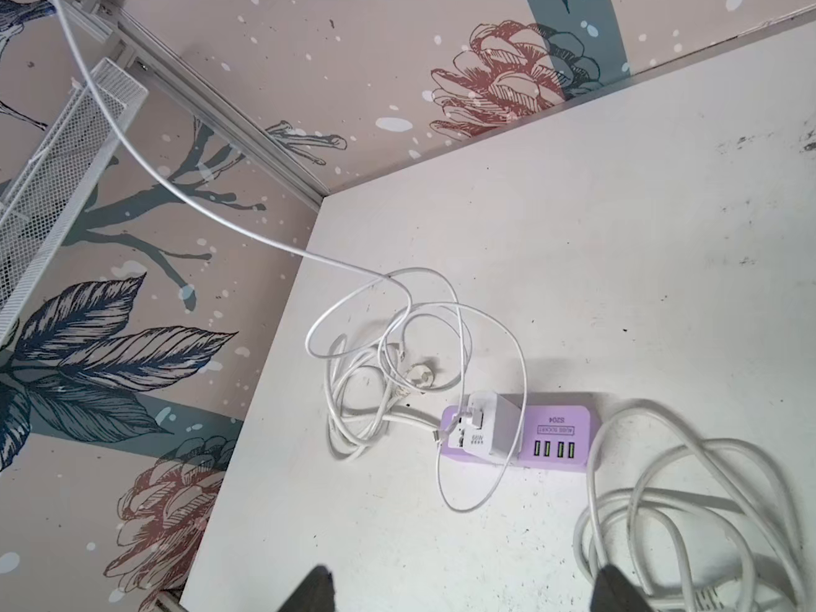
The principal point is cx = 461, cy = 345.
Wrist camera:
What is the camera-relative position of the white plug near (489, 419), in millimetres, with the axes x right, y down, z forward?

20, 57, 349

How far is the purple power strip from the fingertips along the camera's axes (x right, y down, z forward)? Express x, y, z in millimetres as the signed offset from the fingertips to it.

84, 15, 270

